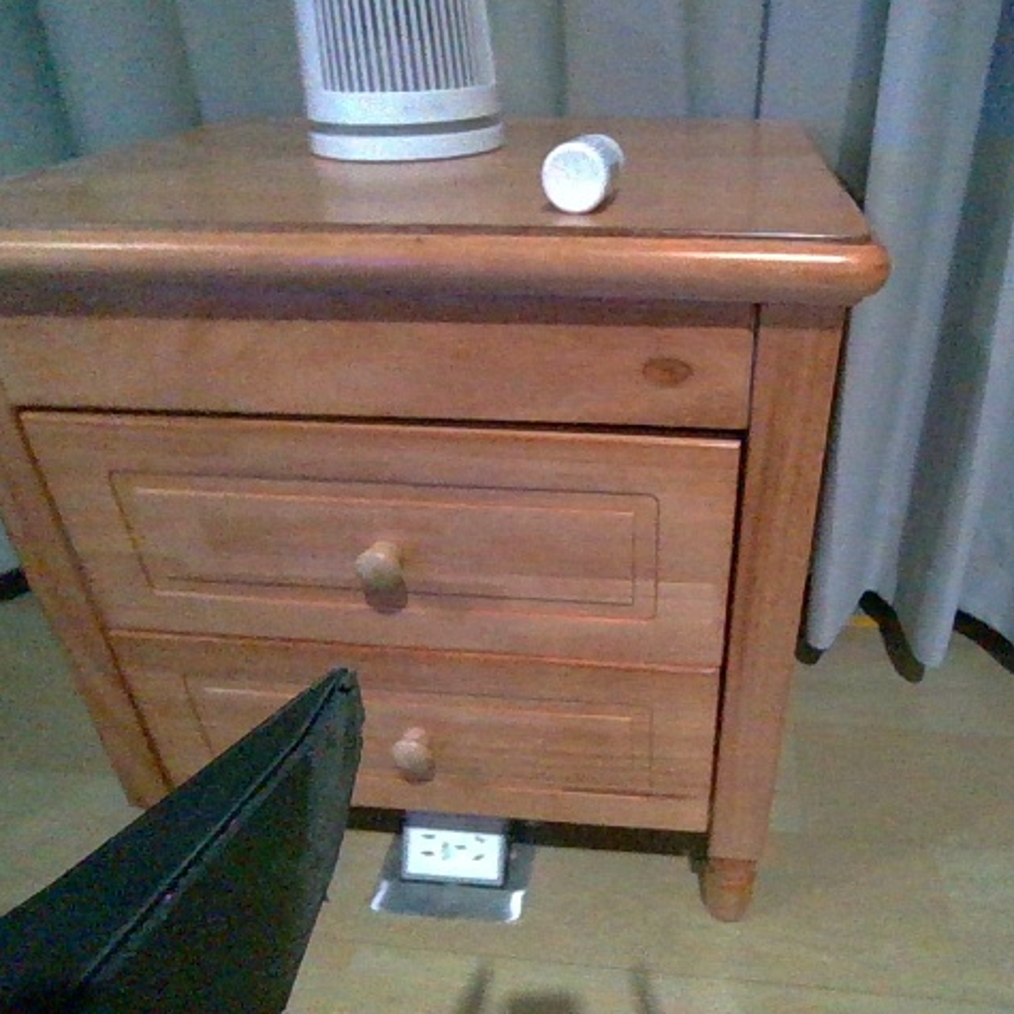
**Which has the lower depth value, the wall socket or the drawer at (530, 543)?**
The drawer

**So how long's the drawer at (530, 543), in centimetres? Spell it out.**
Thirty-seven centimetres

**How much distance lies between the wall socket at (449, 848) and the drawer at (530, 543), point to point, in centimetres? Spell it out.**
Thirty-four centimetres

